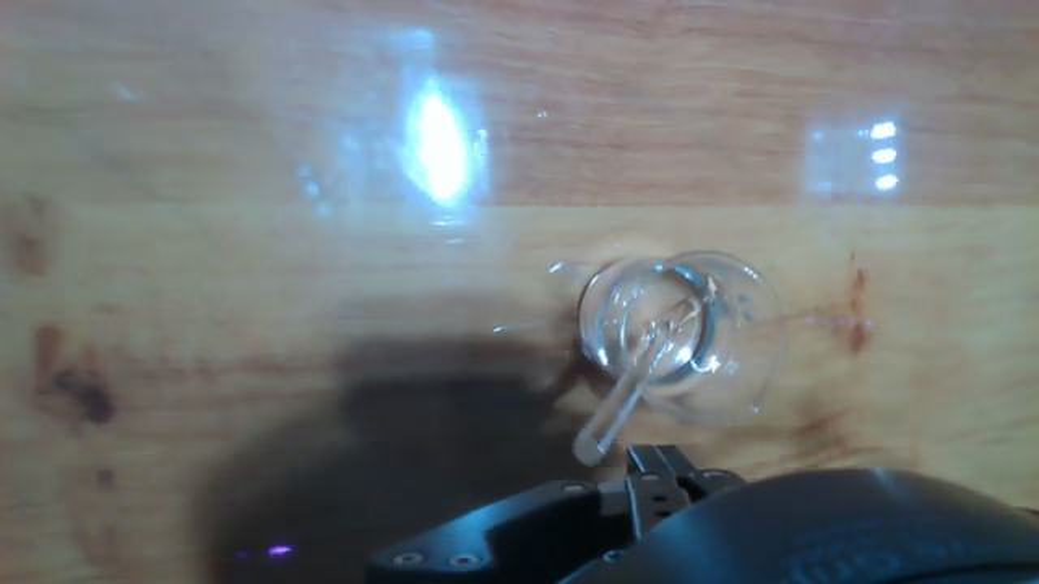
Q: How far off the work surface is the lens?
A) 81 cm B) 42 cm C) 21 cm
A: B
